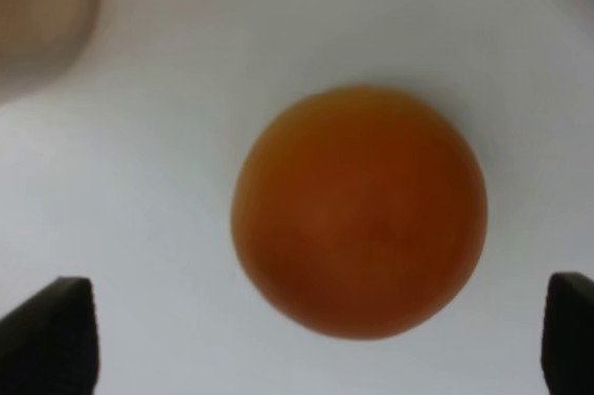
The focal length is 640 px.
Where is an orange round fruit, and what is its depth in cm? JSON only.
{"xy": [360, 209], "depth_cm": 15.4}
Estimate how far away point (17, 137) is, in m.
0.195
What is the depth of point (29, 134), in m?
0.195
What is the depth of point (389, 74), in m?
0.199
